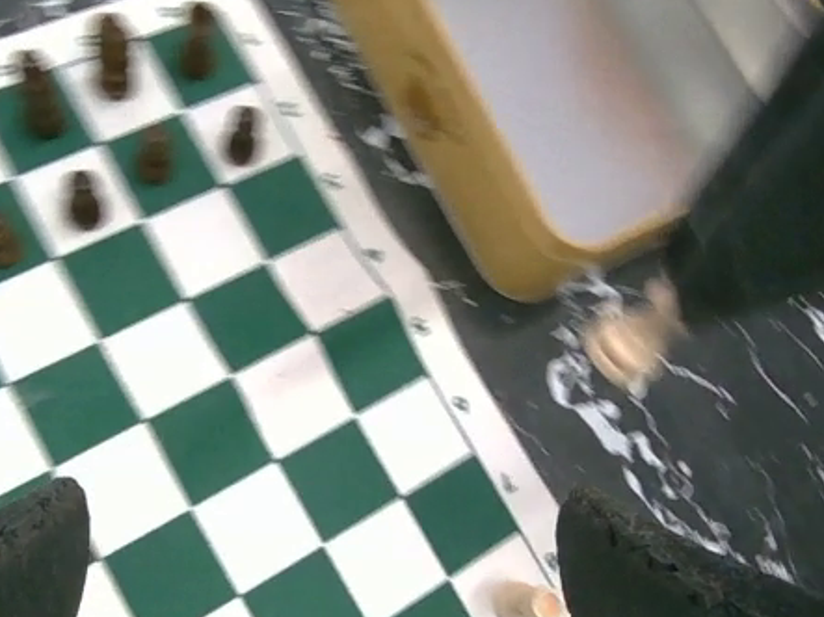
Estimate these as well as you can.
TCP lateral offset to the board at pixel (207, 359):
Left 5 centimetres.
fingertip plane to the board:
13 centimetres.
